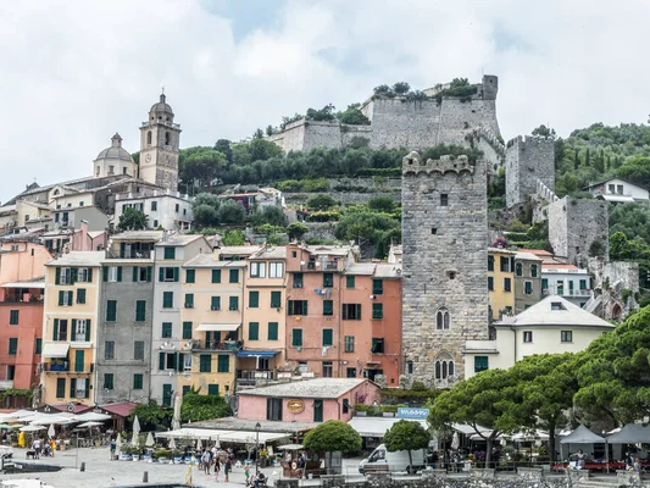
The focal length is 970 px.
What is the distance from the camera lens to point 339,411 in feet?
155

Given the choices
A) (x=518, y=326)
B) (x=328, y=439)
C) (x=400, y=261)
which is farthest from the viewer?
(x=400, y=261)

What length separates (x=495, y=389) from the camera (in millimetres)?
39989

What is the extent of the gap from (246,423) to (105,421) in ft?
35.9

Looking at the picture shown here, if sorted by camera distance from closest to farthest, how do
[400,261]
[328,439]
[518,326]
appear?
[328,439] < [518,326] < [400,261]

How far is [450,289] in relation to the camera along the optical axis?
52991 millimetres

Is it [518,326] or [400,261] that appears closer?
[518,326]

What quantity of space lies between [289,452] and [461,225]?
16803mm

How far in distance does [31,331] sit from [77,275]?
466 cm

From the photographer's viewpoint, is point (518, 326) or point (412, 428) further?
point (518, 326)

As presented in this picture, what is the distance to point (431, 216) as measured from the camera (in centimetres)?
5403

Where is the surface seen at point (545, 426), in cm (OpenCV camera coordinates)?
(912, 753, 3978)

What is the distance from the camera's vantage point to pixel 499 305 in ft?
189

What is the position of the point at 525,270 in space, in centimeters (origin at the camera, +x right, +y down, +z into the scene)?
(1268, 166, 6109)

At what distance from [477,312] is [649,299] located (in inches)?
896

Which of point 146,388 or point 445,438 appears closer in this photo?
point 445,438

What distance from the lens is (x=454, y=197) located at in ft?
178

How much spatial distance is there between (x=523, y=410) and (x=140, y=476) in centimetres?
1574

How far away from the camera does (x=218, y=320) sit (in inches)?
2210

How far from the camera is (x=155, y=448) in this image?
4668 cm

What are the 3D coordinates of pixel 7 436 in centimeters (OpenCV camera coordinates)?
(-1717, 1040, 5247)

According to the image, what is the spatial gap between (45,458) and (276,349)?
1430 centimetres

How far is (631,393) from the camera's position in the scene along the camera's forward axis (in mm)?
33544
